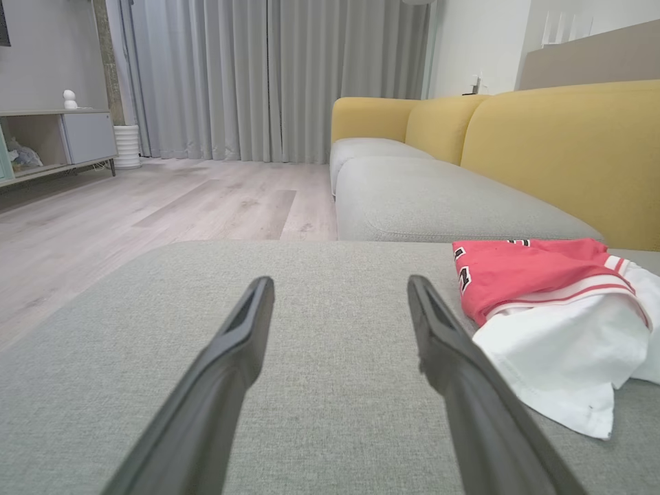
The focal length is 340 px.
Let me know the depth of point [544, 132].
103.8 centimetres.
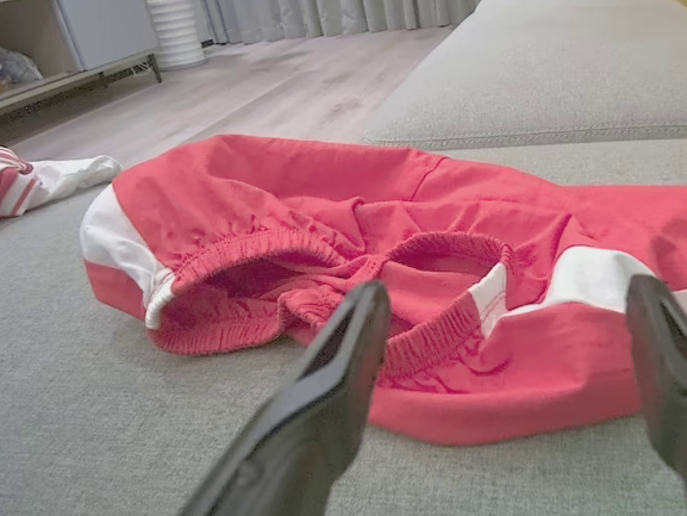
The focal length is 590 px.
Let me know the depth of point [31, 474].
26.6 centimetres.
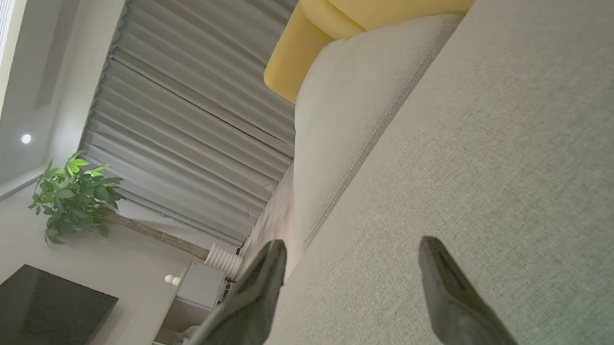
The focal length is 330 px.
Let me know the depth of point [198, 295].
286.6 centimetres.
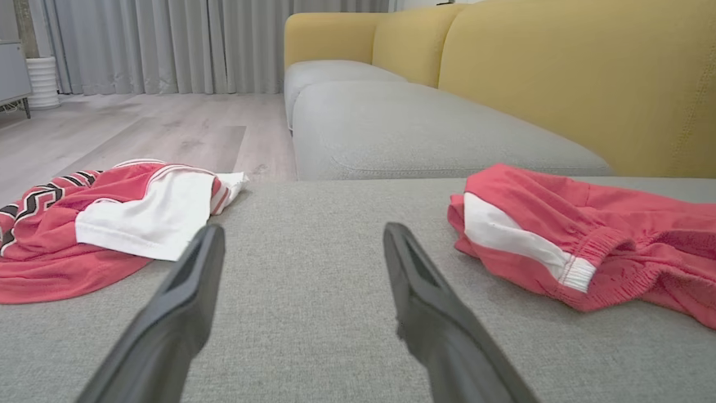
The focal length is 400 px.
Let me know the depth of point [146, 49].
338.7 centimetres.
